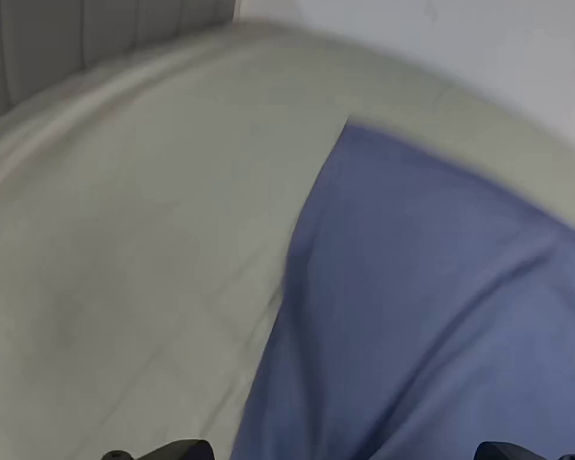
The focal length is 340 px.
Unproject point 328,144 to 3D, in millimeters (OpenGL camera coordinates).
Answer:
(45, 101, -388)

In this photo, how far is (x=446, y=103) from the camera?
0.637m

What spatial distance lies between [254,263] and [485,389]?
7.61 inches

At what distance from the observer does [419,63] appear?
2.943ft

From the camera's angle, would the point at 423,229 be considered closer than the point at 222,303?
No

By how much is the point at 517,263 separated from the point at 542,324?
3.05 inches

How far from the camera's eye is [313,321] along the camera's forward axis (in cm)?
21.4

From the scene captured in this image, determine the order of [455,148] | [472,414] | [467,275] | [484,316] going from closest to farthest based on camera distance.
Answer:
[472,414]
[484,316]
[467,275]
[455,148]

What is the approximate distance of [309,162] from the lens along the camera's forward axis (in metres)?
0.354

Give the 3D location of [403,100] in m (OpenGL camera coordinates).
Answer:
(0.201, 0.247, -0.574)

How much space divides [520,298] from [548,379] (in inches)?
3.42

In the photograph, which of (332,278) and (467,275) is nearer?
(332,278)

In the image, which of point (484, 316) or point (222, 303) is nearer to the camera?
point (222, 303)

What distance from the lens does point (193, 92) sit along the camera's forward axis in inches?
17.52

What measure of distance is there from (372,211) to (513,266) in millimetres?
162

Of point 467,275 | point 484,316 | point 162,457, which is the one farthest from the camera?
point 467,275

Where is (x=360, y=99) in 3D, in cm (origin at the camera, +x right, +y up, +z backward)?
(11.1, 21.8, -52.3)

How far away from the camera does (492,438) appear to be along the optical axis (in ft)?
0.539

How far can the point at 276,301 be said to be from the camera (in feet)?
0.733

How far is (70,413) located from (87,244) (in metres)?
0.129

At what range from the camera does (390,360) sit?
0.656ft

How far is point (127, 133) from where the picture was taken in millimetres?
352

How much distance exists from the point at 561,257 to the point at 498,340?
20.8cm
